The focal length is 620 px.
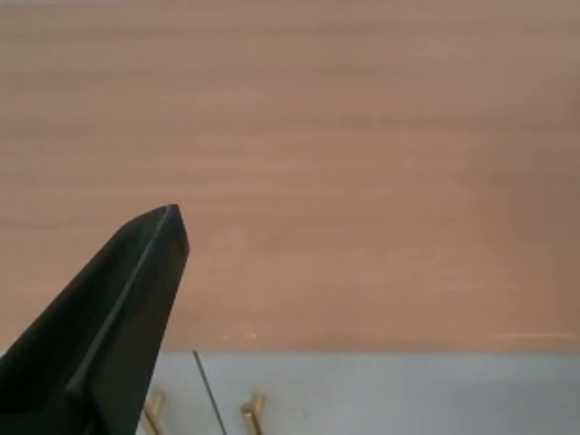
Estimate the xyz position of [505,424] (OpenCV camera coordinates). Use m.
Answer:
(0.164, 0.157, 0.439)

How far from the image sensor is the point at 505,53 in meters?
0.654

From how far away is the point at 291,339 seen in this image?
0.390 m

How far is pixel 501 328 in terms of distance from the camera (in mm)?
375

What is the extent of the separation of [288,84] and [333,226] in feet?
0.747

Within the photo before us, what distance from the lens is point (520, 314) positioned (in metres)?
0.382

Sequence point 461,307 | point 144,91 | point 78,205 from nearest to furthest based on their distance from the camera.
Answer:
1. point 461,307
2. point 78,205
3. point 144,91

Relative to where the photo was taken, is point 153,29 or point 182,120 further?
point 153,29

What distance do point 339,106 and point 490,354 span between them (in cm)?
31.1

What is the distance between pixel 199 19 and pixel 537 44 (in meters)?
0.411

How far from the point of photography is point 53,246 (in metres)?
0.489

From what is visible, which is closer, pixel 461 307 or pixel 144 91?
pixel 461 307

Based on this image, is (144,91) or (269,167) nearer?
(269,167)

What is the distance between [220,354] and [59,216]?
0.204 meters

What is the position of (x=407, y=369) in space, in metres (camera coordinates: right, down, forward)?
(0.077, 0.100, 0.390)

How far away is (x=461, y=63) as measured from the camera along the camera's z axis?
64.4 cm

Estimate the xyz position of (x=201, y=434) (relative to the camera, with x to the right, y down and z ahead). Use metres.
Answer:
(-0.068, 0.169, 0.482)

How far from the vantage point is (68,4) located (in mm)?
866

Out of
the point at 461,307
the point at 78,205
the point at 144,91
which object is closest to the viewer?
the point at 461,307

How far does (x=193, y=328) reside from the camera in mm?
408

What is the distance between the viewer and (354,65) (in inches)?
26.05

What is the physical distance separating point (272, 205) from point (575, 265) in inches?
9.23

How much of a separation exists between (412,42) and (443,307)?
1.302 ft
